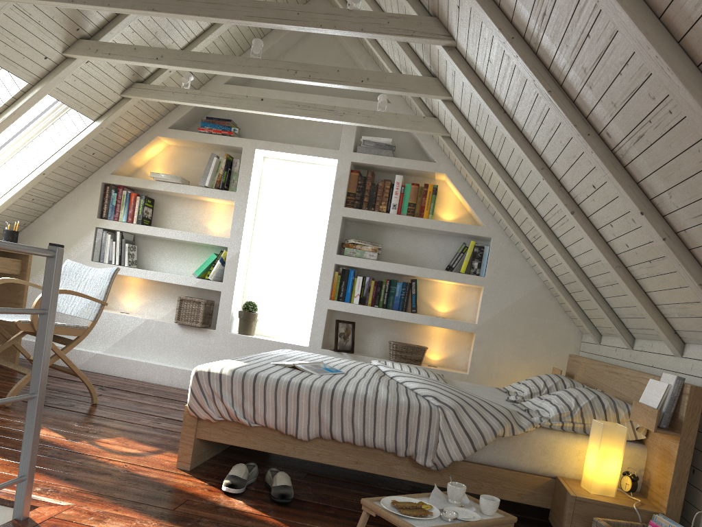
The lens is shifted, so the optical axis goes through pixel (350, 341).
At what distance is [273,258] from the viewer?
4.66 m

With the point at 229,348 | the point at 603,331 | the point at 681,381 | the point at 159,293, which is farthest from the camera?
the point at 159,293

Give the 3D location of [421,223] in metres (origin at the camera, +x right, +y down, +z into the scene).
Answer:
(0.48, -0.81, 4.13)

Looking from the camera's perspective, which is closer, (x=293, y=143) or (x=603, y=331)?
(x=603, y=331)

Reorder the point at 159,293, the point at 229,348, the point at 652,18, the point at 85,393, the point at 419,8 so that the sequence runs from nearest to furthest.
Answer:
1. the point at 652,18
2. the point at 419,8
3. the point at 85,393
4. the point at 229,348
5. the point at 159,293

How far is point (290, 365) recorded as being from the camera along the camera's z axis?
2.76 metres

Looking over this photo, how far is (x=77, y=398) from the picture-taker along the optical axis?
3.50 metres

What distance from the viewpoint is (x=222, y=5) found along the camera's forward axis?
2.50m

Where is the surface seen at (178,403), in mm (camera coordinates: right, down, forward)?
(-1091, 391, 3814)

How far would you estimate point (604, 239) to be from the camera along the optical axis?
2.36 meters

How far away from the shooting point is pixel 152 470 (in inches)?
96.2

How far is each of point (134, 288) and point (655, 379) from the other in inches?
147

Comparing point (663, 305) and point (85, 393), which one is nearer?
point (663, 305)

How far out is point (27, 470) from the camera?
1782mm

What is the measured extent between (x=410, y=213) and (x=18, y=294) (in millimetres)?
2715

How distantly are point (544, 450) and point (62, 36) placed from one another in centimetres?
314

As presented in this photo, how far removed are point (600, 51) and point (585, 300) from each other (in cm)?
202

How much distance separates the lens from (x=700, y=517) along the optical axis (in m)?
1.98

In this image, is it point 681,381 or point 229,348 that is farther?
point 229,348

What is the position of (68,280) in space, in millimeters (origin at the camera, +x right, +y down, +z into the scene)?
(-1697, -366, 3626)

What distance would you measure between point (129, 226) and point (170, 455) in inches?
93.2

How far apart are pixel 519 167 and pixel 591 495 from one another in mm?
1480

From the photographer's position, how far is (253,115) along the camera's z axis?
4481 mm
